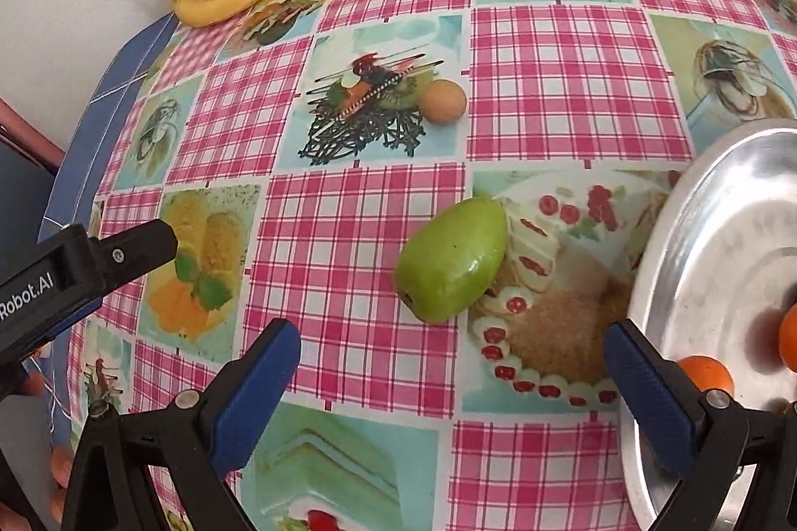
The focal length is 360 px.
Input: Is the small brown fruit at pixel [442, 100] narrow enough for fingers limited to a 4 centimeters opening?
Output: Yep.
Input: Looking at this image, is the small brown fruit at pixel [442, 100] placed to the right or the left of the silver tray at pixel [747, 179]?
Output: Left.
